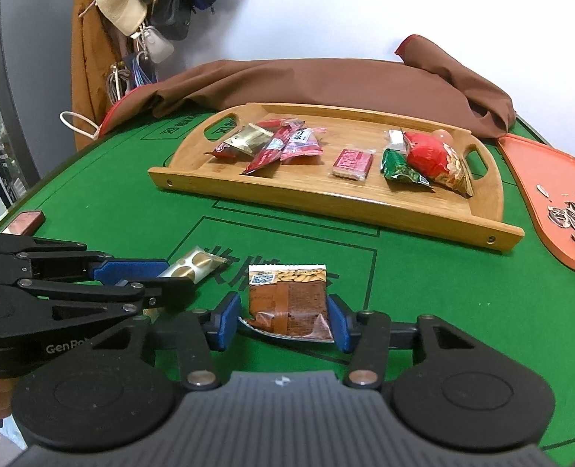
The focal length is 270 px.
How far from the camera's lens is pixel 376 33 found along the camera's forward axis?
71.4 cm

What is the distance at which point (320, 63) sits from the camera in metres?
0.464

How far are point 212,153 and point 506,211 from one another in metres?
0.347

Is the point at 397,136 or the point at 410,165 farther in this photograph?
the point at 397,136

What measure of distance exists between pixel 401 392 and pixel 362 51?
100.5cm

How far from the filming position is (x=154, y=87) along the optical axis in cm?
47.5

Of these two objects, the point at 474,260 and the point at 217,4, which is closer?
the point at 474,260

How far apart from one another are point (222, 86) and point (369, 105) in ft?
0.921

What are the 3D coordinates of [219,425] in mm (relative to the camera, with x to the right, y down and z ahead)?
(-12, 36, 42)

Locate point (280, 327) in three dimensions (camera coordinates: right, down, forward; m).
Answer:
(-0.004, 0.048, 0.137)

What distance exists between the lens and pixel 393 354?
132 mm

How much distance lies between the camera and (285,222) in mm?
240

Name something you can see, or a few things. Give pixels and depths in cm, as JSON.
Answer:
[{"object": "brown peanut packet", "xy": [289, 303], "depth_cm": 14.0}]

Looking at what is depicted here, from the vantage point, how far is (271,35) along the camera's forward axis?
83.8 cm

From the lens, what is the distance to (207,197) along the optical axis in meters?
0.276

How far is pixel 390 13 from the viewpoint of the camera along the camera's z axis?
64.8 centimetres

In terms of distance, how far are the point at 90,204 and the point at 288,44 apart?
89.1 centimetres
